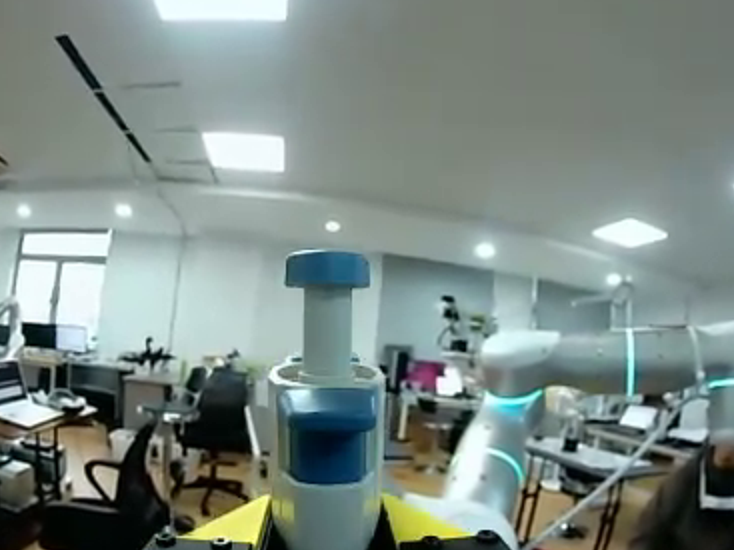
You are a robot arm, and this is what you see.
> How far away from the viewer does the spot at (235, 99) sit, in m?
I'd estimate 2.372 m.
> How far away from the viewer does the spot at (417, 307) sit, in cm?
Around 569.5 cm.
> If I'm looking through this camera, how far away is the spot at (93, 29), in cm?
Somewhere near 150.4 cm.
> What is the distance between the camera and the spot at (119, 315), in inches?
Maybe 189.5 in.
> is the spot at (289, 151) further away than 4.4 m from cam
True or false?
false
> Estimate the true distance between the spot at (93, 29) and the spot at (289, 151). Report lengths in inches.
My estimate is 71.0 in.
